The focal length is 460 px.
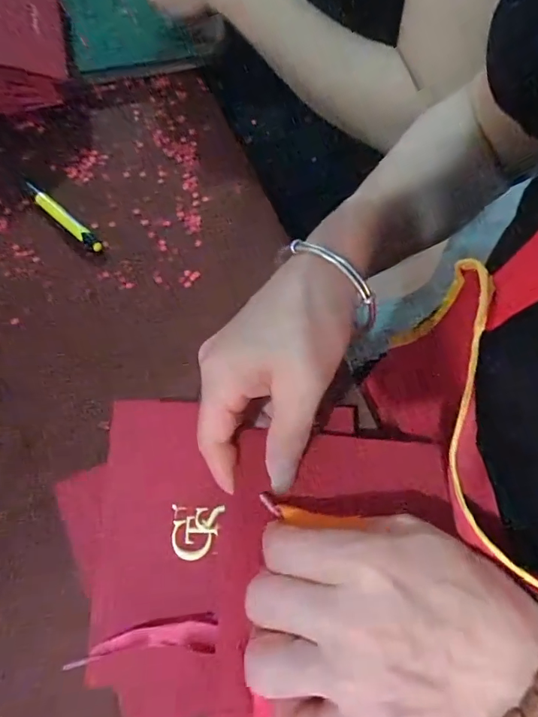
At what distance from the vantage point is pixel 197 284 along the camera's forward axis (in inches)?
13.56

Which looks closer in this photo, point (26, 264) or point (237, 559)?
point (237, 559)

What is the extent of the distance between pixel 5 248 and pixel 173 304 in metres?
0.14

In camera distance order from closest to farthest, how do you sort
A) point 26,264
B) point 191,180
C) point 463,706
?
1. point 463,706
2. point 26,264
3. point 191,180

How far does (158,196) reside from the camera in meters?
0.38

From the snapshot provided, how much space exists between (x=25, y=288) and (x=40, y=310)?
0.02 m

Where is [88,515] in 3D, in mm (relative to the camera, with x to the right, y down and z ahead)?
(-110, 96, 278)

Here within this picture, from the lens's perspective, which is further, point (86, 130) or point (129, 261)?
point (86, 130)

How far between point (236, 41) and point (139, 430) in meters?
0.36

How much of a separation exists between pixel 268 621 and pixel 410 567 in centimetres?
5.7

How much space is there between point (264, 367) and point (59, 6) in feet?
1.50

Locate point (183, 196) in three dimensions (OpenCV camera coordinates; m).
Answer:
(-0.071, -0.134, 0.378)

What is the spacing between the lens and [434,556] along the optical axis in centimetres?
17.0

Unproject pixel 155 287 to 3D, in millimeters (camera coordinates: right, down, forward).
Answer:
(-85, -53, 343)

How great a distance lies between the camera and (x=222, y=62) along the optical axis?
1.354ft

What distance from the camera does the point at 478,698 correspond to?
0.527 ft

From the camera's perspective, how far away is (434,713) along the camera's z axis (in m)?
0.16

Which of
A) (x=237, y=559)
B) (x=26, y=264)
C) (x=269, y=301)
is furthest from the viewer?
(x=26, y=264)

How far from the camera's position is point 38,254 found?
35.1cm

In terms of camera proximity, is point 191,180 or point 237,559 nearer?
point 237,559

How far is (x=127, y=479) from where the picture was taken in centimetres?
26.7

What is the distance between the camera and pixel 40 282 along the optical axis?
0.34 meters

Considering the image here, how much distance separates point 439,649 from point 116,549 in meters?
0.18
